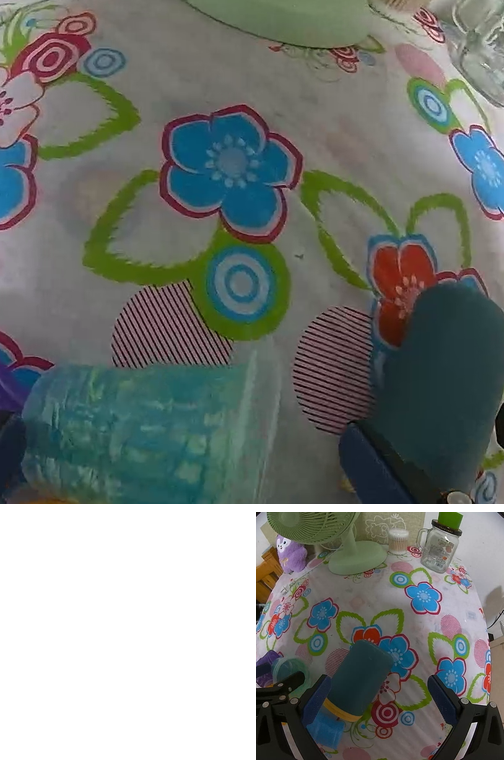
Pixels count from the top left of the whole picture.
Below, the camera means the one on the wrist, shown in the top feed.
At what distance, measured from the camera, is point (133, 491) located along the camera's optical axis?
90mm

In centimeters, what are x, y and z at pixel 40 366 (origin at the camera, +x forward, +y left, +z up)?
(14.4, 9.3, -5.0)

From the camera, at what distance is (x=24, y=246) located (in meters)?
0.159

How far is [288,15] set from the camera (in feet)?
0.800

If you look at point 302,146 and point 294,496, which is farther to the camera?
point 302,146

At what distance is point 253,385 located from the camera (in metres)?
0.105

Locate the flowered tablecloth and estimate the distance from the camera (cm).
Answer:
(228, 172), 19.9 cm

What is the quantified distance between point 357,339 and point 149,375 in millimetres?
116

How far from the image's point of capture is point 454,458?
0.126m

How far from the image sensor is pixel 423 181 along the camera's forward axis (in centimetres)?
23.9

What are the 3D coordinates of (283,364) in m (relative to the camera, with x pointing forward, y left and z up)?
(0.174, -0.016, -0.052)

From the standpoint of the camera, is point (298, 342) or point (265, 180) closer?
point (298, 342)

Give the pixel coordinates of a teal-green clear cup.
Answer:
(154, 439)

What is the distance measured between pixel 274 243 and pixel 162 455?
122 mm

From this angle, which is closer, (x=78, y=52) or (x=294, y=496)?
(x=294, y=496)

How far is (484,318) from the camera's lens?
0.512 feet

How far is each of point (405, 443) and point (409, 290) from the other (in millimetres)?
97

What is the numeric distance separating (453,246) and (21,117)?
27.7 cm

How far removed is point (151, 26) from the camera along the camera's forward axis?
8.85 inches
